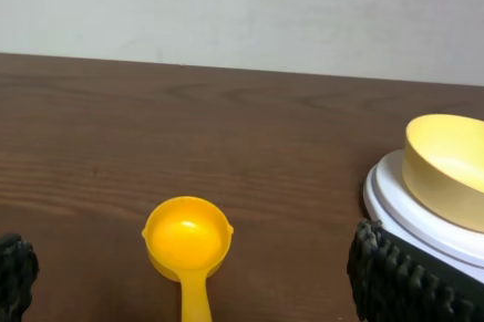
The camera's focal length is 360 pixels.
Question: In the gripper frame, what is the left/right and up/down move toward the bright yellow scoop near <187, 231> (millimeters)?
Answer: Left by 4 mm, down by 128 mm

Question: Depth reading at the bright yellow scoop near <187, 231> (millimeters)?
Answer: Roughly 282 mm

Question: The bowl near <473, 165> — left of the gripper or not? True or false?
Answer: False

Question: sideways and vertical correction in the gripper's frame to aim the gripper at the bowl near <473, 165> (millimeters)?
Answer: Right by 260 mm, down by 107 mm

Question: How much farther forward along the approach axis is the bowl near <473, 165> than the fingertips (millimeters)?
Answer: Roughly 210 mm

